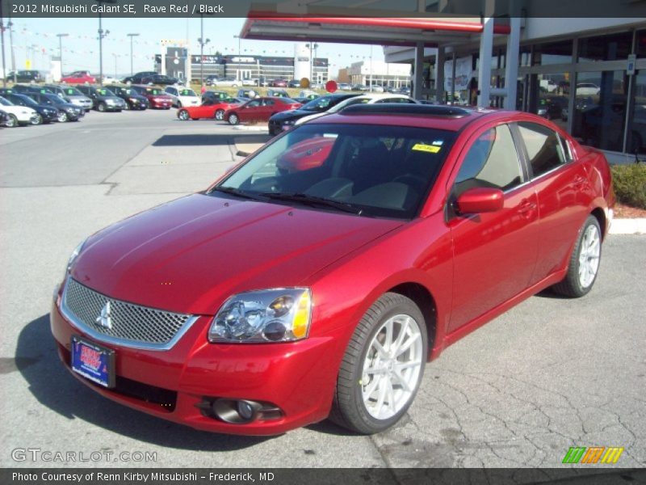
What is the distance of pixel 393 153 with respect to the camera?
440 centimetres

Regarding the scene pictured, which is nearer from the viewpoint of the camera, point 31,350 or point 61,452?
point 61,452

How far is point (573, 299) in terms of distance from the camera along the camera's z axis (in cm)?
584

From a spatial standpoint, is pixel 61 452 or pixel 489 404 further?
pixel 489 404

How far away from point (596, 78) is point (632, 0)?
117 inches

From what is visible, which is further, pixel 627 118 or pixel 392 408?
pixel 627 118

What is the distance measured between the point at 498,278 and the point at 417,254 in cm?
100

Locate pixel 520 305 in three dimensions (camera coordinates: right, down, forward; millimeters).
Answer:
(1688, 542, 5664)

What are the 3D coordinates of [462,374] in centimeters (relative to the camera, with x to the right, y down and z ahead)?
(91, 86, 433)

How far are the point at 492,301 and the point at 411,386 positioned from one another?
103cm

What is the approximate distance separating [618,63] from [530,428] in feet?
43.6

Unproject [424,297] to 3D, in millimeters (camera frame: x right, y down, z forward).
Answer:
(587, 316, 3838)

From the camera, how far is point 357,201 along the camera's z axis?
4.15m

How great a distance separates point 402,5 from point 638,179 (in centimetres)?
1471

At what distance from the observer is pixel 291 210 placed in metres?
4.09

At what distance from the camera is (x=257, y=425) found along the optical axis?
3.07 meters

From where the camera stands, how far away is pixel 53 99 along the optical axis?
1448 inches

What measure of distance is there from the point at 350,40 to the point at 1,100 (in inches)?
783

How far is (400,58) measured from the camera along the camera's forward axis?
28.6 meters

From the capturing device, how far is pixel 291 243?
3.55 m

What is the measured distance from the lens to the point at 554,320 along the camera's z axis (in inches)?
210

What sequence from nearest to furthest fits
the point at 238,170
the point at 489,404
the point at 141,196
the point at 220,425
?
the point at 220,425
the point at 489,404
the point at 238,170
the point at 141,196

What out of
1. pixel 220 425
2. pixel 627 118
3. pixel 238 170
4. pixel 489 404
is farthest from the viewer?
pixel 627 118
